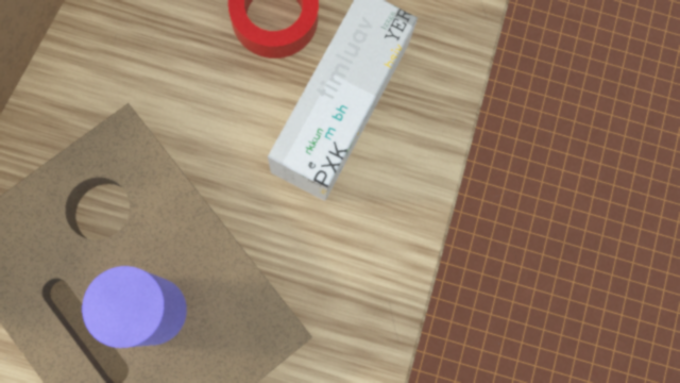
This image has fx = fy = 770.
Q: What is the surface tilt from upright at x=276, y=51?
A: 0 deg
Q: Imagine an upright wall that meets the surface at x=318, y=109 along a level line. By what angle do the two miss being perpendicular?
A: 0 deg
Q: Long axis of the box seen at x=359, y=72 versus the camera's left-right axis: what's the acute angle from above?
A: 63 deg
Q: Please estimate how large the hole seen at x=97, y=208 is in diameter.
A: 3.3 cm
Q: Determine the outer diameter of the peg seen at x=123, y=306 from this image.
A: 3.4 cm
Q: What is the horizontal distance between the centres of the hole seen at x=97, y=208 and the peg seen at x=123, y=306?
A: 6.0 cm
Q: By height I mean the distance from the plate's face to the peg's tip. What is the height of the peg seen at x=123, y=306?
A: 6.4 cm
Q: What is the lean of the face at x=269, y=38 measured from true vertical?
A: 90 deg
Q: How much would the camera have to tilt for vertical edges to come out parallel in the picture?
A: 79 deg
